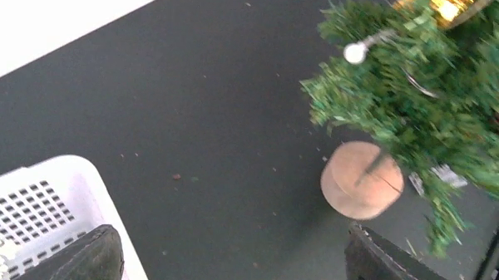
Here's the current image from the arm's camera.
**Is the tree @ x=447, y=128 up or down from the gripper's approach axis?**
Move down.

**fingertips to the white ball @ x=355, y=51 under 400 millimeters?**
Yes.

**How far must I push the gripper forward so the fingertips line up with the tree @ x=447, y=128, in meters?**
0.176 meters ahead.

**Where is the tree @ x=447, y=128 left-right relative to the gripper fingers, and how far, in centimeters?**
Should be 17.6 centimeters right.

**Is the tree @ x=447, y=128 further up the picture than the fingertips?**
Yes.

